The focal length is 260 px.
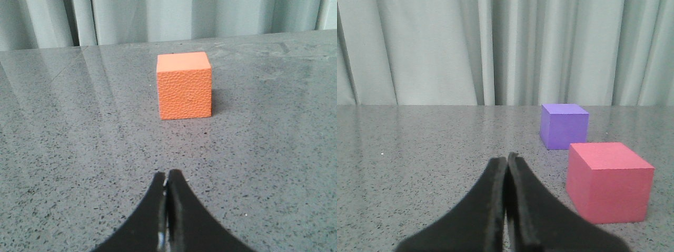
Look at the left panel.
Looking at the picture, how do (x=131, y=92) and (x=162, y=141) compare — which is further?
(x=131, y=92)

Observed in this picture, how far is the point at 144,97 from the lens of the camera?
36.0cm

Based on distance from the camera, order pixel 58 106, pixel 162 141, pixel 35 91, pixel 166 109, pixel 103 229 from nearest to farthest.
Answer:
pixel 103 229
pixel 162 141
pixel 166 109
pixel 58 106
pixel 35 91

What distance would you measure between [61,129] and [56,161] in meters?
0.061

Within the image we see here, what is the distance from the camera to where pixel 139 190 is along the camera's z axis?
0.207 metres

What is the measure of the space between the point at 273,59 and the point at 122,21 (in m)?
0.353

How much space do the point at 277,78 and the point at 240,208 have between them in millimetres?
259

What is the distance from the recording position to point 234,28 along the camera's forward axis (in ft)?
2.057

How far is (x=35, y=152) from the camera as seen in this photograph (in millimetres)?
262

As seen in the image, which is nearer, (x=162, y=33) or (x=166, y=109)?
(x=166, y=109)

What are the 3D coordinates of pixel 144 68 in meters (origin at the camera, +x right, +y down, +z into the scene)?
(-0.041, -0.093, 0.467)

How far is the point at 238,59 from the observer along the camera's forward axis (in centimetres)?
47.5

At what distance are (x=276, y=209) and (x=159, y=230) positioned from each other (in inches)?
5.60

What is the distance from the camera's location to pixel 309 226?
0.559 feet

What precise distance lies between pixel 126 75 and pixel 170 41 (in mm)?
225

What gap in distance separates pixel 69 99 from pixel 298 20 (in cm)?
55.4

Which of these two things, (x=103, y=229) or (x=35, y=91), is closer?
(x=103, y=229)

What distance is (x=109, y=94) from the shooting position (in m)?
0.376

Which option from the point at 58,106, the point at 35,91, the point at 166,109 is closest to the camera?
the point at 166,109

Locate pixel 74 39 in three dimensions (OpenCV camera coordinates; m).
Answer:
(-0.230, -0.199, 0.647)

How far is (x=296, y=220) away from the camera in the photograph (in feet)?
0.573

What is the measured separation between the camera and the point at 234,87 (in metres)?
0.370

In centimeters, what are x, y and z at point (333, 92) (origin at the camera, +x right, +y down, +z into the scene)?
(21.2, -3.5, 33.3)
